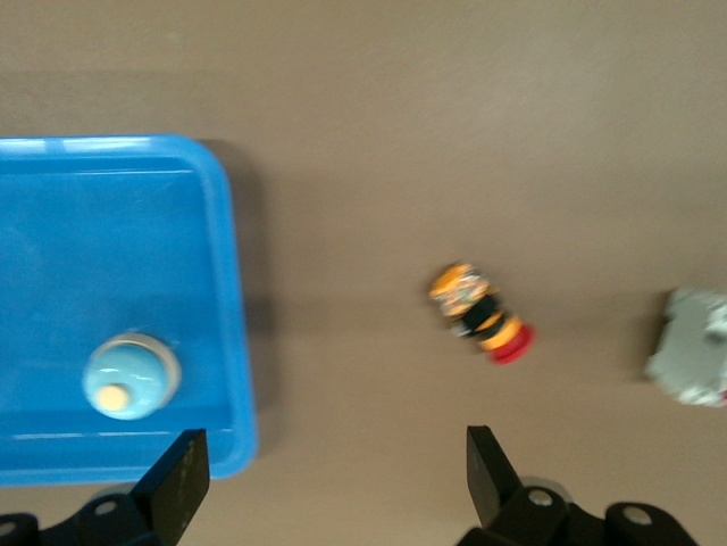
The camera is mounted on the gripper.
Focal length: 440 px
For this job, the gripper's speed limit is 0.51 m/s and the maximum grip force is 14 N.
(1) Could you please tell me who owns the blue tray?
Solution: Sorry, the photo can't show that.
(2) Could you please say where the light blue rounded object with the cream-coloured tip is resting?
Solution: In the blue tray.
(3) depth from camera for the tray at (216, 274)
I need it in centimeters. Return JSON.
Solution: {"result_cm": 30.0}
(4) How far is pixel (269, 315) from where the picture was taken? I need it in centimeters. Return JSON.
Solution: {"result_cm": 34.1}
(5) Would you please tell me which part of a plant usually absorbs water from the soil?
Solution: The roots.
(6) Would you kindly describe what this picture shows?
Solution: Looking down past two black gripper fingers, the photo shows a plain brownish surface with a blue tray holding a light blue rounded object, a small orange, black and red item, and a greyish object at the right edge.
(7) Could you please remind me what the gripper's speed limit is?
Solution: It is 0.51 m/s.
